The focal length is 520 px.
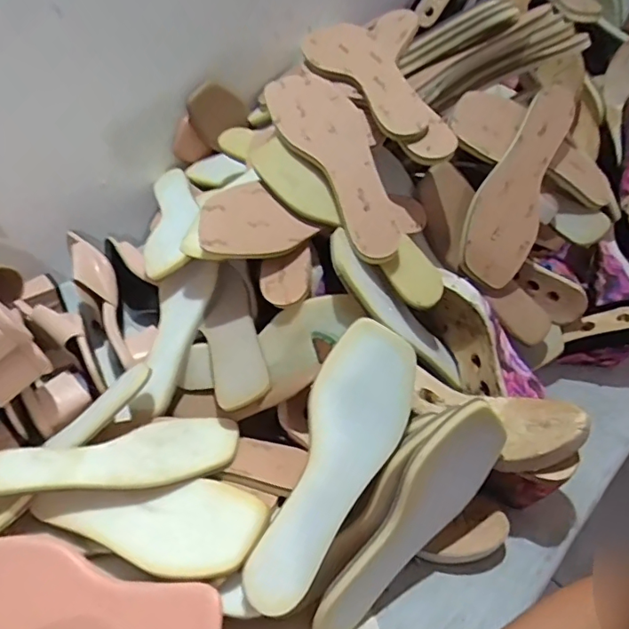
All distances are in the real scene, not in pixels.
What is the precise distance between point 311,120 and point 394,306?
8.62 inches

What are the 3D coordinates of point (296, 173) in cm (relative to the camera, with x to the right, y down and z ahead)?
(-1.9, -14.9, 55.1)

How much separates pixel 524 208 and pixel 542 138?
0.088 m

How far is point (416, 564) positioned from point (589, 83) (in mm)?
775

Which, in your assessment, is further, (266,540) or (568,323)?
(568,323)

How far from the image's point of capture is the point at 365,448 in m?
0.441

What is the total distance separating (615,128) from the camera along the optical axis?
850mm

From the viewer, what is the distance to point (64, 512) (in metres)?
0.479

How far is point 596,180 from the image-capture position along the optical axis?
0.654 m

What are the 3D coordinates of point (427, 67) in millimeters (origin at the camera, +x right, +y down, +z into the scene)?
(148, -323, 677)

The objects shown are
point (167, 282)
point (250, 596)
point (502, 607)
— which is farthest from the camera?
point (167, 282)

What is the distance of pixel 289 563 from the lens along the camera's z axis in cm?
41.6

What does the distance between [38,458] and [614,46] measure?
0.856 metres

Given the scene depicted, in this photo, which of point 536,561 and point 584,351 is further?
point 584,351

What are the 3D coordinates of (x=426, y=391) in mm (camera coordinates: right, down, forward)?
(115, 78, 530)

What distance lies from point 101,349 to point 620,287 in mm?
686

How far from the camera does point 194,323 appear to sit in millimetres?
577

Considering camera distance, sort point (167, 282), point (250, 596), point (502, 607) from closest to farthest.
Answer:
point (250, 596) < point (502, 607) < point (167, 282)

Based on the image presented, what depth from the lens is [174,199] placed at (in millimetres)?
690

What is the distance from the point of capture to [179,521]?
17.50 inches

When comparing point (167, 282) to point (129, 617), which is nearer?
point (129, 617)

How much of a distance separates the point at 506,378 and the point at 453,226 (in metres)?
0.185

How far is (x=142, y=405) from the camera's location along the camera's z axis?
0.573m
